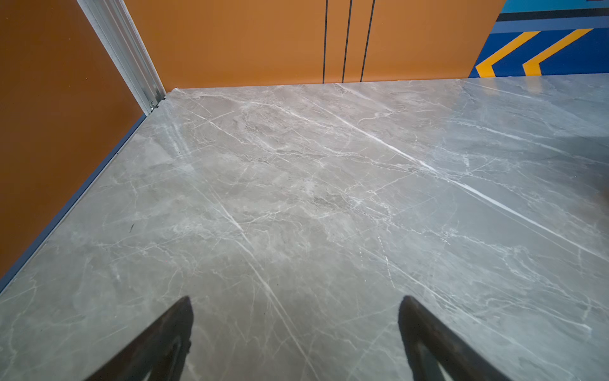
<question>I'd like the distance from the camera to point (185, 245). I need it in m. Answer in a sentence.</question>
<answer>Measured from the camera, point (185, 245) is 0.195 meters away.</answer>
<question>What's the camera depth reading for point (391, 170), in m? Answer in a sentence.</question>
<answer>In this image, the depth of point (391, 170) is roughly 0.247 meters.</answer>
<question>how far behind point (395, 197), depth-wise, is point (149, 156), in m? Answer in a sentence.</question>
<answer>The difference in camera distance, point (149, 156) minus point (395, 197), is 0.064 meters.</answer>
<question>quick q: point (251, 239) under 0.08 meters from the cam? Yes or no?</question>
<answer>No</answer>
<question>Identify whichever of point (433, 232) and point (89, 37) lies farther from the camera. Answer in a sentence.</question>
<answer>Between point (433, 232) and point (89, 37), the greater distance from the camera belongs to point (89, 37).</answer>
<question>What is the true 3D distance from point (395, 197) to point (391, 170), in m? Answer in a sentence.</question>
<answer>The straight-line distance between point (395, 197) and point (391, 170) is 0.039 meters.</answer>
